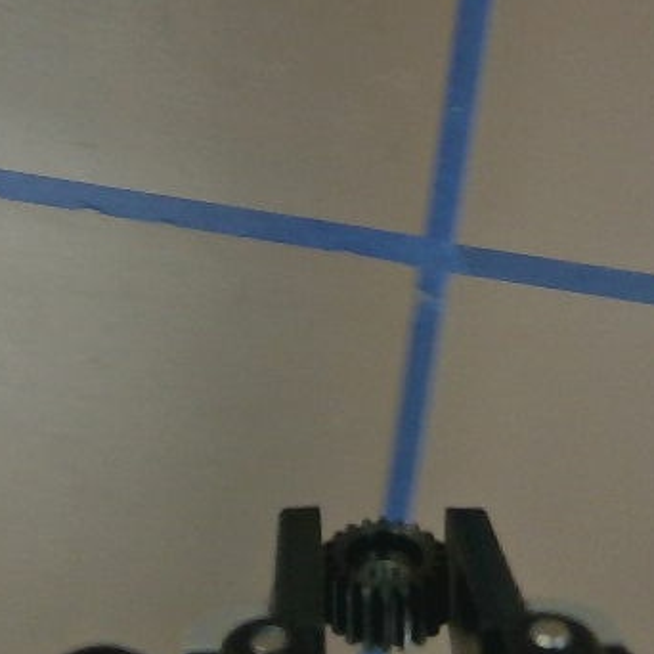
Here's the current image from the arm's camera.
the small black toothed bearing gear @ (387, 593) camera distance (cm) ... 12.9
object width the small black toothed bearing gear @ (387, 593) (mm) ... 17
